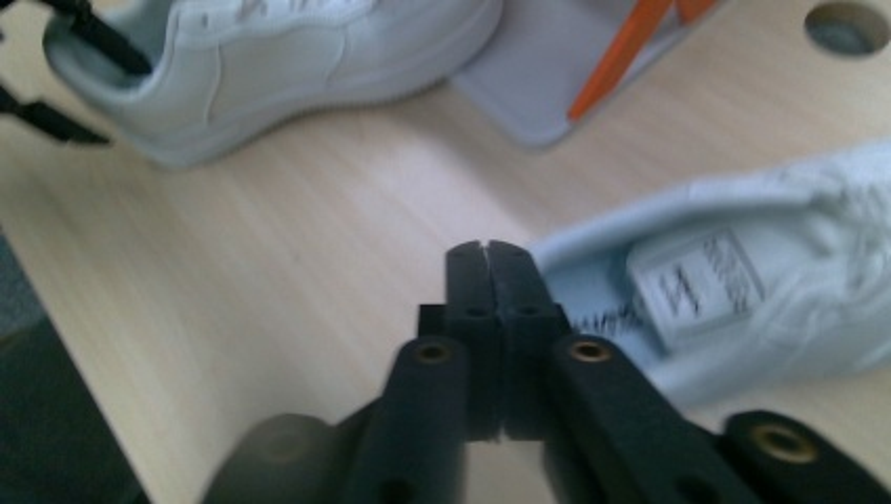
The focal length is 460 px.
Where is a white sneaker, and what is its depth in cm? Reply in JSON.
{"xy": [257, 59], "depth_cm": 26.7}
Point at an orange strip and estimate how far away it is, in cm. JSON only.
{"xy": [641, 24], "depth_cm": 23.9}
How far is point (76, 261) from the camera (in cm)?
32.4
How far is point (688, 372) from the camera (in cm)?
19.4
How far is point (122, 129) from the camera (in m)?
0.291
